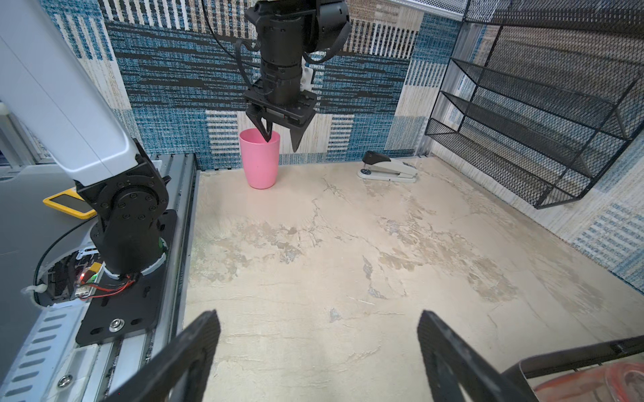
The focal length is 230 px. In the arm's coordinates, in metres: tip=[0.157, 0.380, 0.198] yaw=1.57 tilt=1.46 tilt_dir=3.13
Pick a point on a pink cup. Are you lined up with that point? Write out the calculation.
Pink cup: at (260, 160)
Where the gripper would land if lowered straight down: below the picture
Error right in the picture ~ -0.108 m
Error up in the picture ~ 0.360 m
Picture right, in the arm's axes = (cos(yaw), sin(yaw)) = (cos(1.57), sin(1.57)) = (0.001, 1.000)
Picture up, in the arm's axes = (-sin(yaw), cos(yaw)) = (-1.000, 0.001)
Move = error right * picture right + error up * picture up = -0.108 * (0.001, 1.000) + 0.360 * (-1.000, 0.001) = (-0.360, -0.108) m
Target = tip + move = (0.157, 0.380) + (-0.360, -0.108) = (-0.203, 0.272) m
Length of the move = sqrt((-0.360)**2 + (-0.108)**2) = 0.376 m
Lined up (within 0.02 m)? 0.376 >= 0.02, so no
